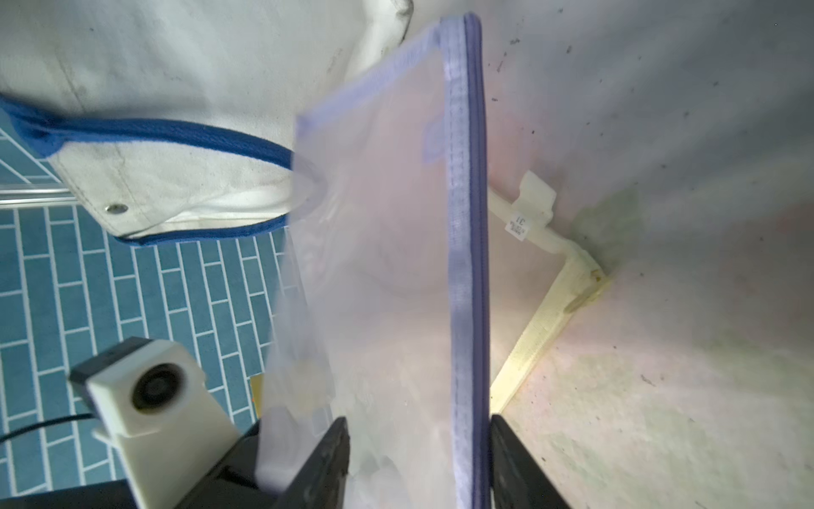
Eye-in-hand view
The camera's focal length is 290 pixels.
> How far ahead along the tool axis is the blue handle seen at <176, 136> from the TCP?
Around 125 millimetres
> how much to nudge the hand left or right for the blue handle seen at <176, 136>
Left: 145 millimetres
> Given the wrist camera frame, should the end effector be moved up or down to point directly at the blue handle seen at <176, 136>?
Up
